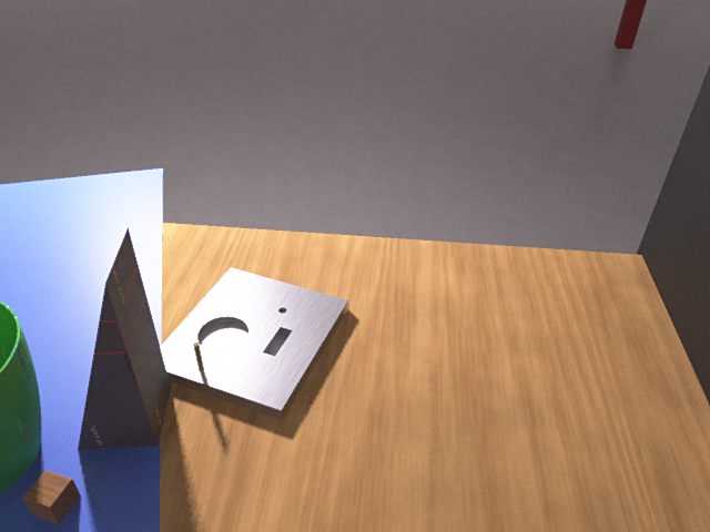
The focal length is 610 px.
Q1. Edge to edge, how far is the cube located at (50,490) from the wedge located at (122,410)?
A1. about 30 millimeters

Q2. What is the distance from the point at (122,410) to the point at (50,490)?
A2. about 64 millimeters

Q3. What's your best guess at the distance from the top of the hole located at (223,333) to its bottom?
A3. about 7 millimeters

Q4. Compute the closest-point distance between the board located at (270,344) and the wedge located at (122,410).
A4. about 5 millimeters

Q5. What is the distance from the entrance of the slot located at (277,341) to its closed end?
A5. about 9 millimeters

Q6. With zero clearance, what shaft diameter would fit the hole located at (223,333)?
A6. about 43 millimeters

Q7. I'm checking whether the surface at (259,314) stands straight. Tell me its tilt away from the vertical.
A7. about 90°

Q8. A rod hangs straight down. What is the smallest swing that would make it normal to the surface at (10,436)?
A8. about 81°

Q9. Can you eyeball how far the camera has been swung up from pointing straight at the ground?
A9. about 51°

